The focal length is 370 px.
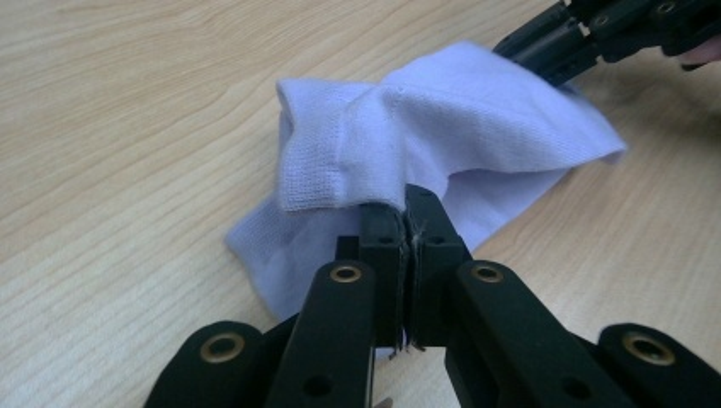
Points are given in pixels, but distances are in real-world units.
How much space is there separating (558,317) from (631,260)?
49 mm

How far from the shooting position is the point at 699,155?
0.657ft

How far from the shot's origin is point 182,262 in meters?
0.133

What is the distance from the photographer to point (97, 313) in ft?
0.398

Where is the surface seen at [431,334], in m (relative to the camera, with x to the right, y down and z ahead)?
(0.015, 0.028, 0.080)

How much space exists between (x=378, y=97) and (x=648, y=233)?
149mm

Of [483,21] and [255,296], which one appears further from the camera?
[483,21]

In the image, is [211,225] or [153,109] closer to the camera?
[211,225]

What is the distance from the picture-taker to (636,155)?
0.194 meters

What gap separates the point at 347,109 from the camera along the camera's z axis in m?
0.102

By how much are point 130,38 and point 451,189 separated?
0.176 m

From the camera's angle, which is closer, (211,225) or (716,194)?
(211,225)

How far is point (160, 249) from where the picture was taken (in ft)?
0.442

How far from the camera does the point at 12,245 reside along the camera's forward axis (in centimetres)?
12.8

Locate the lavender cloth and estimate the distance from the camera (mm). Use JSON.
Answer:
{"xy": [442, 128], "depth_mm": 118}

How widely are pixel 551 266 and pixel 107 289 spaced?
0.169 m

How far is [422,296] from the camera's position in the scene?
0.257 feet

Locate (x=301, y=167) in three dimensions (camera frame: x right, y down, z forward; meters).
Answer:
(-0.015, -0.010, 0.097)
